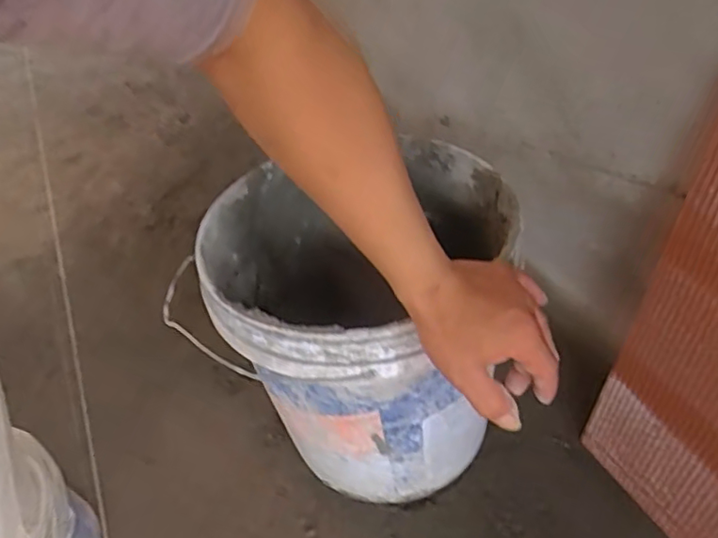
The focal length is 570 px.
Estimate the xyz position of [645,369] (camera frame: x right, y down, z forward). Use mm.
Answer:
(302, 106, 588)

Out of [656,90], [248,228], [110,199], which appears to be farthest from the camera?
[110,199]

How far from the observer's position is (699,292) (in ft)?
1.653

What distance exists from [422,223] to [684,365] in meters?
0.336

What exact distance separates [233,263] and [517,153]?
41.5 cm

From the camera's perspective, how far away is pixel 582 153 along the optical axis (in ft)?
2.165

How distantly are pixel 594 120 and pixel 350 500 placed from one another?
534 millimetres

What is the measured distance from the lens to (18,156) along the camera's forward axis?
58.69 inches

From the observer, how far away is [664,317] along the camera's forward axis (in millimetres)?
551

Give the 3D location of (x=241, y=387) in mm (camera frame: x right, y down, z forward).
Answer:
(-175, 178, 864)

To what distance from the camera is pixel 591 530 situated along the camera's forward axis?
25.09 inches

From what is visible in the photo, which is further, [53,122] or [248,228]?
[53,122]

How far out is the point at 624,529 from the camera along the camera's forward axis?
0.633 m

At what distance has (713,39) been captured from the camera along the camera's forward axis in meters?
0.460

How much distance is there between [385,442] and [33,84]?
176.5cm

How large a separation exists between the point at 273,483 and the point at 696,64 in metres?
0.660

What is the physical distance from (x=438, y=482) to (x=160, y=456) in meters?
0.389

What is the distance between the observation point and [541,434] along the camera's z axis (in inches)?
28.70

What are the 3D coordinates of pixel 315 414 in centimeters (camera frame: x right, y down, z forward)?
(-4.2, 14.4, 56.9)

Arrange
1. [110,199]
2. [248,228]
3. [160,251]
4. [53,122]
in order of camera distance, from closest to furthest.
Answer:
[248,228] → [160,251] → [110,199] → [53,122]

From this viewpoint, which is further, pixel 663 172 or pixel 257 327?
pixel 663 172

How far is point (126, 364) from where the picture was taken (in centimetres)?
91.9

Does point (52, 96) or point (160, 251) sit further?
point (52, 96)
